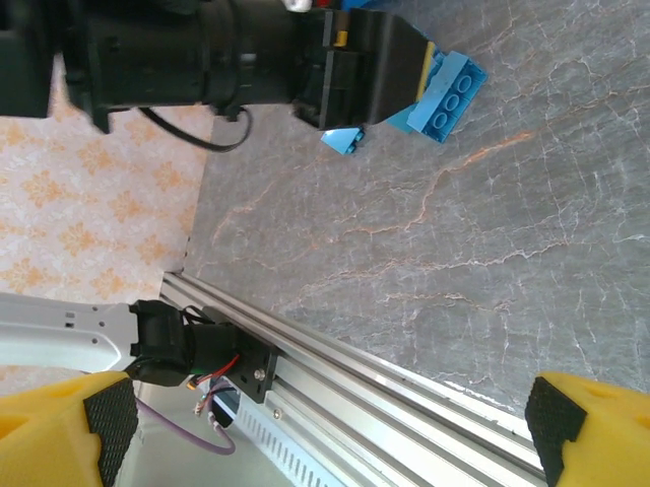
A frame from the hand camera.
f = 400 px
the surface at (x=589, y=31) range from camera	26.0 cm
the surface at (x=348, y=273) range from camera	39.3 cm
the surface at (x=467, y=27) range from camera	33.3 cm
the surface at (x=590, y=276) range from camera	23.8 cm
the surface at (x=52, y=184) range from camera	64.2 cm
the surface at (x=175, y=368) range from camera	43.9 cm
